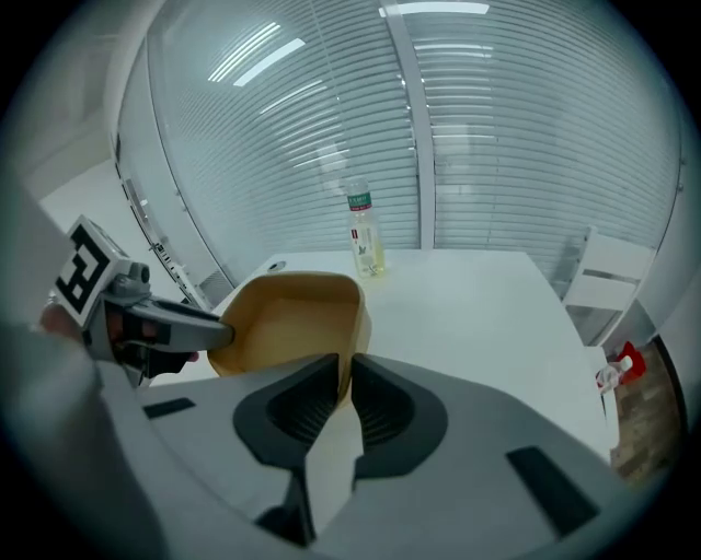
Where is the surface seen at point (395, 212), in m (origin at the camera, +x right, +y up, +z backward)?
(0.106, 0.156, -0.373)

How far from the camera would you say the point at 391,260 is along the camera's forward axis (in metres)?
0.38

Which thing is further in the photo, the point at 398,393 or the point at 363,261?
the point at 363,261

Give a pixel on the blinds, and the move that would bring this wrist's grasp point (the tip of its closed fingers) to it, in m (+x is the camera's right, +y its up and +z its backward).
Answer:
(328, 130), offset (-0.045, 0.380, -0.187)

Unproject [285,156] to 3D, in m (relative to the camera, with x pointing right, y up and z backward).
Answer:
(-0.172, 0.315, -0.357)

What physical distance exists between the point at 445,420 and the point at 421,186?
14.82 inches

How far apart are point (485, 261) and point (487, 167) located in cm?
19.9

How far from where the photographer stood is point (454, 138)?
234mm

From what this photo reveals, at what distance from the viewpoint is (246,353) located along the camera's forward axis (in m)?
0.16

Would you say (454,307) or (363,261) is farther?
(363,261)

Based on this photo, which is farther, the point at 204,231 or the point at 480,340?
the point at 204,231

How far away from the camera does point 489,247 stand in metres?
0.33

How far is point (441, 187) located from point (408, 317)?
11.10 inches

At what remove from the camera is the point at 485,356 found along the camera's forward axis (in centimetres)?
17.0

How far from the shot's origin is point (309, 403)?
0.07 meters

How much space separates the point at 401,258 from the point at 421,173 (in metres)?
0.19

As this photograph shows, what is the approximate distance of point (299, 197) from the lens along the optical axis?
0.42 meters

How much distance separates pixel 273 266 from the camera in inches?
19.70
